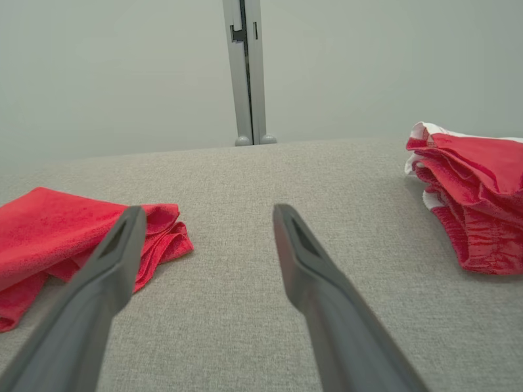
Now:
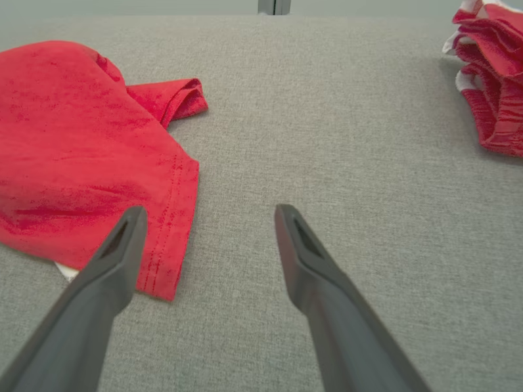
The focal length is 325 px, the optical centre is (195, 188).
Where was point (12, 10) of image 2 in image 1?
[18, 150]
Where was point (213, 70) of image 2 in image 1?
[196, 208]
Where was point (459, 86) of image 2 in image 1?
[428, 204]
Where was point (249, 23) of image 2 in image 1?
[228, 157]
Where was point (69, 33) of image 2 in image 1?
[66, 178]
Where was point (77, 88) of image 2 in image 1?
[66, 245]
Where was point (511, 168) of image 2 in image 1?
[497, 287]
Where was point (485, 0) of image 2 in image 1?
[431, 131]
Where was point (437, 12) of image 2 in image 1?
[399, 122]
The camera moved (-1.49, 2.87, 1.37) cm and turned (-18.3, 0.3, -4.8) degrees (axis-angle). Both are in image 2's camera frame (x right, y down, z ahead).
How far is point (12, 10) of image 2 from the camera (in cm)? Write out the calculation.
Same point in image 1: (18, 150)
Lens distortion: too large to triangulate
Depth by eye ≈ 89.9 cm
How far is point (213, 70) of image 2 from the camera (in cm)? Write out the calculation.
Same point in image 1: (196, 208)
Lens distortion: small
Corrected for the turn = (196, 208) rotated by (18.3, -0.3, 4.8) degrees = (197, 102)
Parallax in y = 102 - 70 = 32 px
Pixels from centre = 102 - 188 = -86 px
Depth = (focal length · move down - pixels from centre · move ahead) / parallax = (325 · 2.87 - (-86) · 1.37) / 32 = (932.75 - (-117.82)) / 32 = 1050.57 / 32 = 32.8 cm
